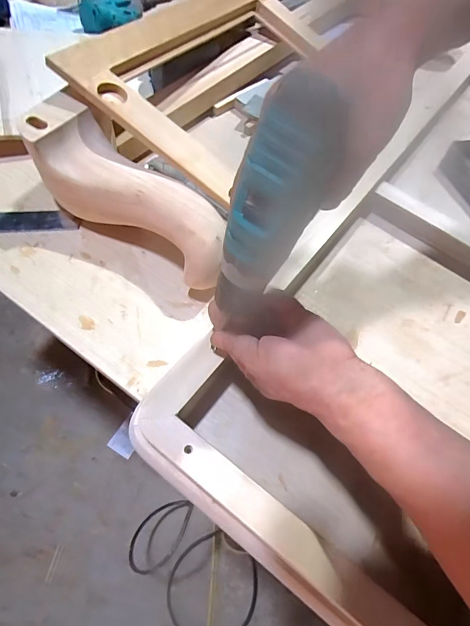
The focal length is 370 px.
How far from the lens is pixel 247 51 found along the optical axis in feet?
2.31

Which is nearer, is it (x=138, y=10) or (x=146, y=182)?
(x=146, y=182)

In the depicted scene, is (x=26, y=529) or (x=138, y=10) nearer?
(x=138, y=10)

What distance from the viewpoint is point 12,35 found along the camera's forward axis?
67.6 centimetres

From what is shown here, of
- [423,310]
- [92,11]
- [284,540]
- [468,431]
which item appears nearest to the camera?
[284,540]

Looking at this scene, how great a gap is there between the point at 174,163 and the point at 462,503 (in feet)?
1.43

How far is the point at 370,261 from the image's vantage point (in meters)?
0.55

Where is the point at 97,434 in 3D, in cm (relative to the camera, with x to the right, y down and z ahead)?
(-43.9, 38.7, 119.2)

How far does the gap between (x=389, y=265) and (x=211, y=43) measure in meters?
0.48

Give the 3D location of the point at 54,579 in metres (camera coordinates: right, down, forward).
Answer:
(-0.470, 0.695, 0.975)

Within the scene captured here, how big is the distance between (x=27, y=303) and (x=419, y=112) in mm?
702

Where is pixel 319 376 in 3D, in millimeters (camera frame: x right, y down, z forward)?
(69, 53, 309)

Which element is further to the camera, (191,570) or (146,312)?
(191,570)

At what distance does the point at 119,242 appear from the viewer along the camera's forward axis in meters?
0.52

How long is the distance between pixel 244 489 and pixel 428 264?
0.43m

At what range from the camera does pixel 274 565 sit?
33.6 centimetres

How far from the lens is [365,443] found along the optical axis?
11.21 inches

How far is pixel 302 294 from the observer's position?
0.51m

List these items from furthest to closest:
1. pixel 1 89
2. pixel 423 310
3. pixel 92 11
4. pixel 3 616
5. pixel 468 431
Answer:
pixel 3 616
pixel 92 11
pixel 1 89
pixel 423 310
pixel 468 431

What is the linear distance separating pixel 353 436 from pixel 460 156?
1.888ft

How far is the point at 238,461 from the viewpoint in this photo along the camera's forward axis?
15.73 inches

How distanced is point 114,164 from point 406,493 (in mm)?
466

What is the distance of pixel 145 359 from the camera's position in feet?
1.46
